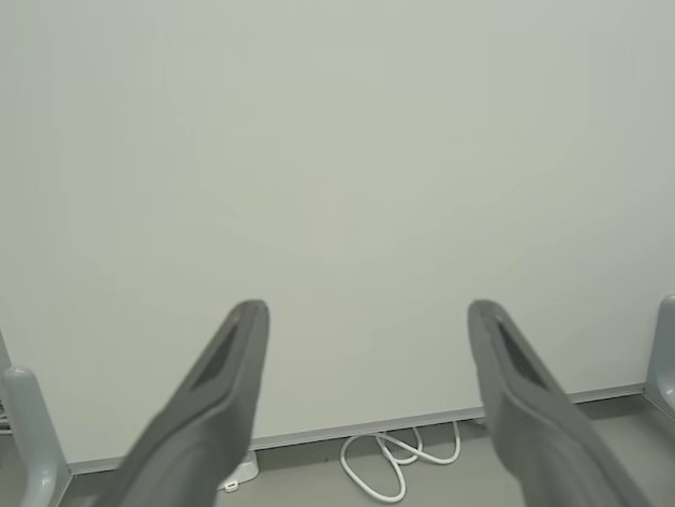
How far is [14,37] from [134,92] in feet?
0.42

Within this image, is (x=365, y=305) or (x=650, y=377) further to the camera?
(x=650, y=377)

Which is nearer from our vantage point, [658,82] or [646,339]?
[658,82]

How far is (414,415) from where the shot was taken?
2.605ft

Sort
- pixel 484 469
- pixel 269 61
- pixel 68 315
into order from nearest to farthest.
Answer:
pixel 269 61
pixel 68 315
pixel 484 469

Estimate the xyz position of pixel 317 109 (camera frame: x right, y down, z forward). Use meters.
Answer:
(-0.022, -0.170, 0.629)

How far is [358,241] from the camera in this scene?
0.69 metres

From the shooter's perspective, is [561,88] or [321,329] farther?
[321,329]

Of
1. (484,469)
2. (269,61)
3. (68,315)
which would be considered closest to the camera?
(269,61)

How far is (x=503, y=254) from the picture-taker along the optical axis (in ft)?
2.34

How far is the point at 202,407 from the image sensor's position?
0.256 feet

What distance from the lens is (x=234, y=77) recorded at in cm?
61.1

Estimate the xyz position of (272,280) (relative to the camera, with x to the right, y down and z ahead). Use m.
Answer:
(-0.084, 0.036, 0.696)

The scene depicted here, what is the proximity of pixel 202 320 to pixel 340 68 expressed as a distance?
1.196 feet

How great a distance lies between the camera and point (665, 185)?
0.70 m

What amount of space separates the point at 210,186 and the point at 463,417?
0.51m

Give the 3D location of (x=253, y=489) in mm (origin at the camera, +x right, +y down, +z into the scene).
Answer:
(-126, 359, 791)

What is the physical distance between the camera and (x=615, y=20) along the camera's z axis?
0.62m

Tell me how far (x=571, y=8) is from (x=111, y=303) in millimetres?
675

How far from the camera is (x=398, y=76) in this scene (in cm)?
62.4

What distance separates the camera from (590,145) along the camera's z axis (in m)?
0.67

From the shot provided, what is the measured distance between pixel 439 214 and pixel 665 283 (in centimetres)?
38.6

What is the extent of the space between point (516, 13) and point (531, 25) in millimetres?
24
